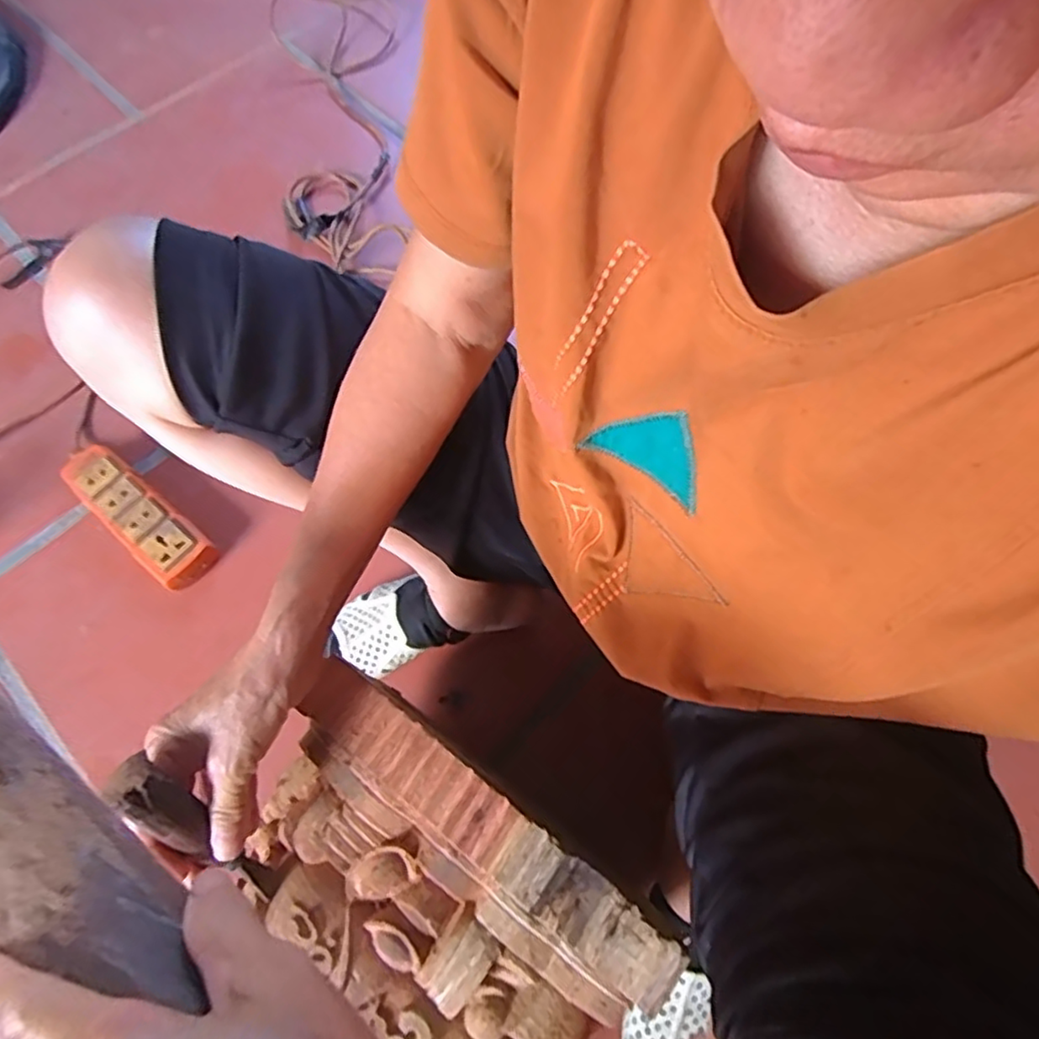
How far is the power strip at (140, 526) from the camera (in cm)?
69.0
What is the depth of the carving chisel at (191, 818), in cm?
35.7
